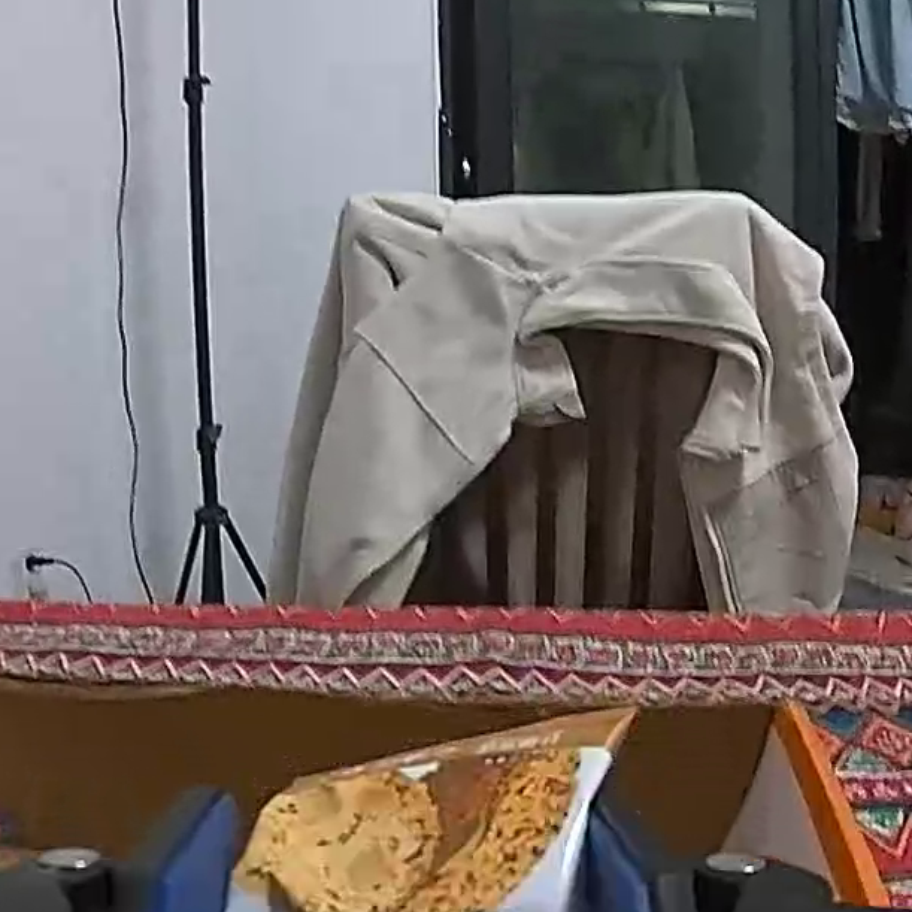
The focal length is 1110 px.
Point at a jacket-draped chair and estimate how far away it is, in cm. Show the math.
Position in the image: (566, 384)
Edges: (295, 397), (844, 405)
Apparent span = √((844 - 295)² + (405 - 397)²) = 549 px
Physical span ≈ 55.7 cm
Distance = focal length × physical span / apparent span = 1110 × 55.7 / 549 = 112.6 cm
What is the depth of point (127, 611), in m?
0.583
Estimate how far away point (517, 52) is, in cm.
178.8
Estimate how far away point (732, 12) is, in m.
1.741
